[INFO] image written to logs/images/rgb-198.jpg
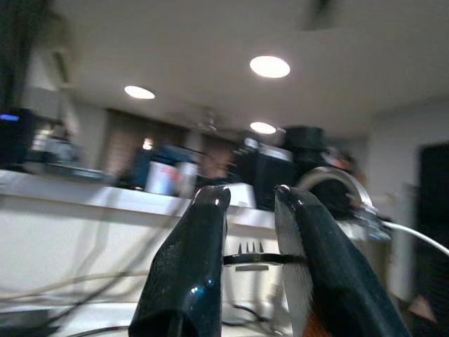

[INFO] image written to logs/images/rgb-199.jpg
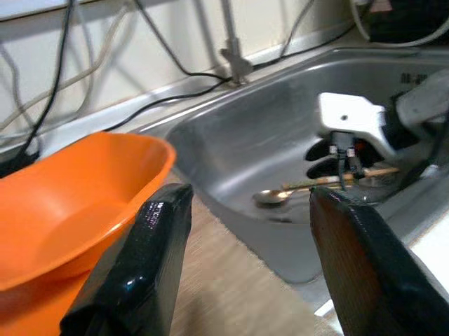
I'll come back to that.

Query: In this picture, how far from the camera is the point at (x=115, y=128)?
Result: 0.520 meters
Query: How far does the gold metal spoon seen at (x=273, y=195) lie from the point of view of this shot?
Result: 0.535 meters
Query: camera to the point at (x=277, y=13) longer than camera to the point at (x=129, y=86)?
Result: Yes
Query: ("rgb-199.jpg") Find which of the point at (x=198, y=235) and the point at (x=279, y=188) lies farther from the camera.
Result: The point at (x=279, y=188)
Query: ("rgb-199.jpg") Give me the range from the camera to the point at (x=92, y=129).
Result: 0.508 meters
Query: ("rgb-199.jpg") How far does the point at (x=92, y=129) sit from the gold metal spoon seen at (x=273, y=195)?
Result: 0.355 meters
